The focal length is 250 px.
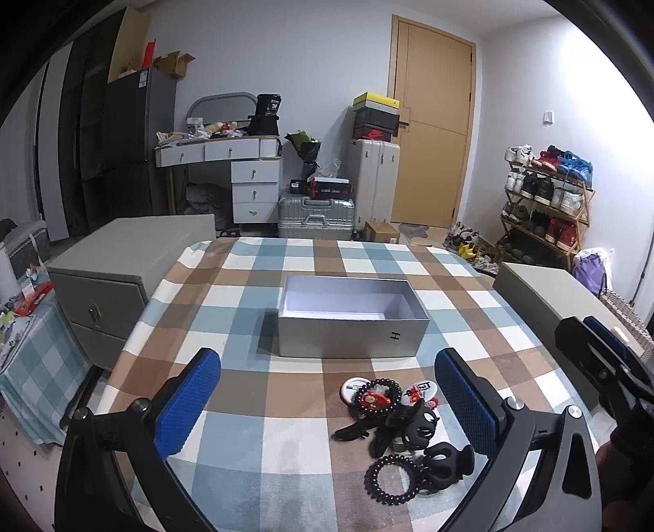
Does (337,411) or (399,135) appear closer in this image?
(337,411)

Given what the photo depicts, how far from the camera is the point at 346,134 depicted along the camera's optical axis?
189.3cm

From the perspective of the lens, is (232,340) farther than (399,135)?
No

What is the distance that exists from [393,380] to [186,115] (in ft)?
8.000

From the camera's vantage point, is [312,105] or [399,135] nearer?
[312,105]

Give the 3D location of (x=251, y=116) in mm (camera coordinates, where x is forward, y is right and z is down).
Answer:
(1437, -528, -1142)

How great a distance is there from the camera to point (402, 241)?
75.20 inches

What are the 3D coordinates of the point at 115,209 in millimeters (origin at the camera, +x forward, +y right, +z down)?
(1507, -1794, -597)

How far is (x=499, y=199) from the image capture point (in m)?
1.738

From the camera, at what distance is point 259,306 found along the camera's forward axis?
1.281 feet

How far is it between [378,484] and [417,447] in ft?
0.168

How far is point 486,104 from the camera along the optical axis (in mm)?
1616

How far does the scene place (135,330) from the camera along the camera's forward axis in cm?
29.4

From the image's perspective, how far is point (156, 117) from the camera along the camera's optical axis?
51.41 inches

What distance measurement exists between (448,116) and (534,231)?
141.7 centimetres

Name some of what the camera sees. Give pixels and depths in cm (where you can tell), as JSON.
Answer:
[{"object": "black spiral hair tie", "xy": [390, 477]}, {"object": "shoe rack", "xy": [543, 197]}, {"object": "wooden door", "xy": [433, 122], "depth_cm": 185.8}, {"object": "white desk", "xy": [234, 163], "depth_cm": 151.7}, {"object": "silver open box", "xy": [352, 331], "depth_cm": 28.7}, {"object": "red charm", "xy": [377, 396], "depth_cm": 23.1}]

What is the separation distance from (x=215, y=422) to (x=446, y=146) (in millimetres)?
2590

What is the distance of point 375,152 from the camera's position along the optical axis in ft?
5.006
